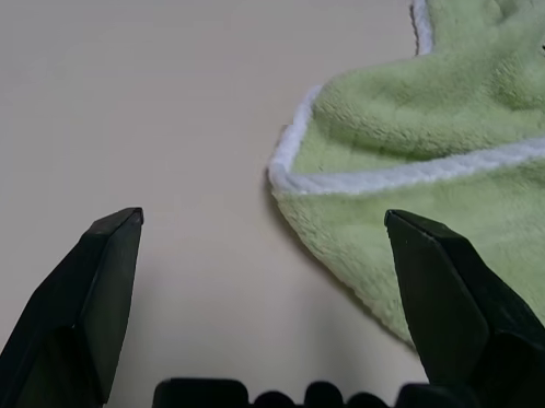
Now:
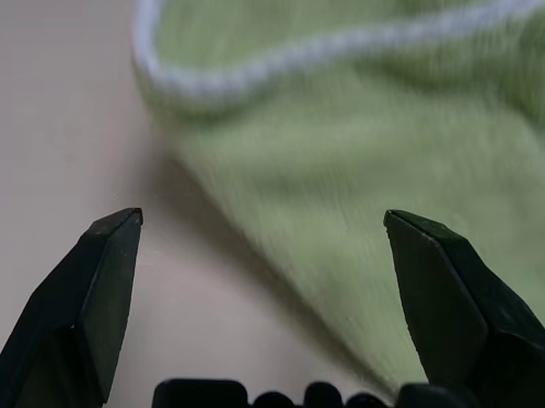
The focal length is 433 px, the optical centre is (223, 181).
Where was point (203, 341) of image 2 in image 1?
[198, 206]
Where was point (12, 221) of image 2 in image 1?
[4, 132]
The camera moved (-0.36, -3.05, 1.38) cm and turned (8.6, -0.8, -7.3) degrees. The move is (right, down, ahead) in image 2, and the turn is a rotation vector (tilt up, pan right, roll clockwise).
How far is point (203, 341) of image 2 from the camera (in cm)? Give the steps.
Same point in image 1: (198, 206)
Lens distortion: small
Corrected for the turn = (198, 206) rotated by (-8.6, 0.8, 7.3) degrees = (196, 269)
Parallax in y = 269 - 341 = -72 px
Pixels from centre = 269 - 181 = 88 px
Depth = (focal length * move down - pixels from centre * move ahead) / parallax = (433 * (-3.05) - 88 * 1.38) / (-72) = (-1320.65 - 121.44) / (-72) = -1442.09 / (-72) = 20.0 cm
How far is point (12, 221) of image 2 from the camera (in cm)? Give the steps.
Same point in image 1: (4, 132)
Lens distortion: small
Corrected for the turn = (4, 132) rotated by (-8.6, 0.8, 7.3) degrees = (17, 171)
Parallax in y = 171 - 221 = -50 px
Pixels from centre = 171 - 181 = -10 px
Depth = (focal length * move down - pixels from centre * move ahead) / parallax = (433 * (-3.05) - (-10) * 1.38) / (-50) = (-1320.65 - (-13.8)) / (-50) = -1306.85 / (-50) = 26.1 cm
